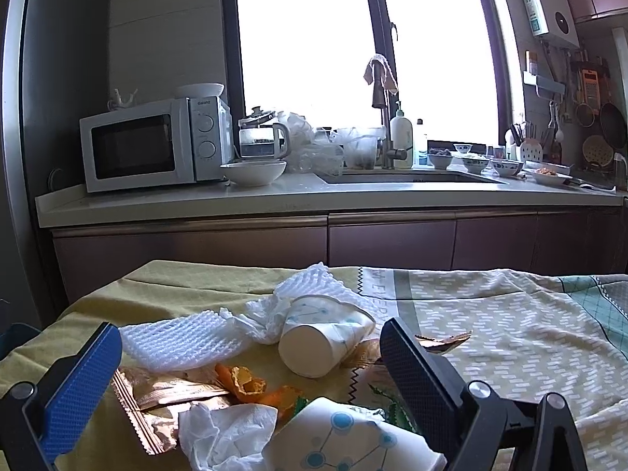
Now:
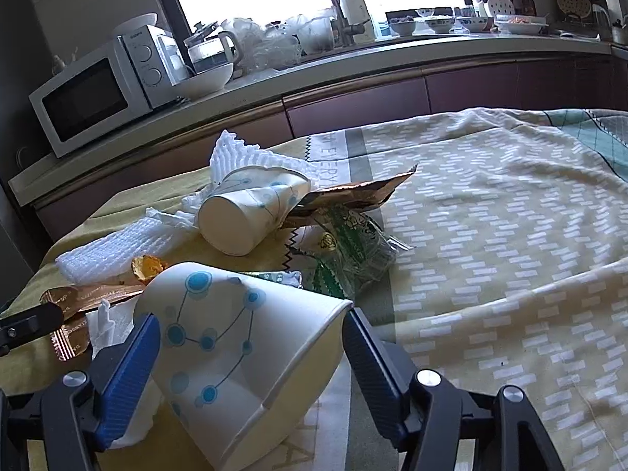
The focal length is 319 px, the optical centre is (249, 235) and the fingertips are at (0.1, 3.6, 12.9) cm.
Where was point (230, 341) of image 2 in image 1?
[363, 468]
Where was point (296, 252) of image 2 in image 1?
[359, 385]
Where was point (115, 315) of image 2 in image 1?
[214, 420]
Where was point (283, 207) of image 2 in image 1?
[355, 343]
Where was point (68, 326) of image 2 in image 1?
[148, 416]
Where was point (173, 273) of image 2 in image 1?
[317, 409]
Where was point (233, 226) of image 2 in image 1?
[316, 355]
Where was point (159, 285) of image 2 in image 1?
[307, 418]
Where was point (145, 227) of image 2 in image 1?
[212, 324]
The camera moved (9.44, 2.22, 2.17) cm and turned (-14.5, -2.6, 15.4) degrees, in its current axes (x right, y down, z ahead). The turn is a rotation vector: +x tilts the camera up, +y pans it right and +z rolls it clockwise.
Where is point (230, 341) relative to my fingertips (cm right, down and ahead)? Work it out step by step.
Match in image 1: (363, 468)
Lens distortion: too large to triangulate
Estimated depth ~ 11.4 cm
Right of the camera = (x - centre x) * depth / focal length = (230 - 249) * 11.4 / 319 = -0.7 cm
Down from the camera = (y - centre y) * depth / focal length = (341 - 235) * 11.4 / 319 = 3.8 cm
From the fingertips = (right, down, depth) - fingertips = (-0.7, 3.8, 11.4) - (0.1, 3.6, 12.9) = (-0.8, 0.2, -1.5) cm
Between the fingers? yes
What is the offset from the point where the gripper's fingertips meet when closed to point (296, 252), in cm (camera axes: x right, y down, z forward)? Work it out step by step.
Match in image 1: (359, 385)
Lens distortion: too large to triangulate
Estimated depth ~ 23.6 cm
Right of the camera = (x - centre x) * depth / focal length = (296 - 249) * 23.6 / 319 = 3.5 cm
Down from the camera = (y - centre y) * depth / focal length = (252 - 235) * 23.6 / 319 = 1.3 cm
From the fingertips = (right, down, depth) - fingertips = (3.5, 1.3, 23.6) - (0.1, 3.6, 12.9) = (3.4, -2.3, 10.7) cm
Between the fingers? no
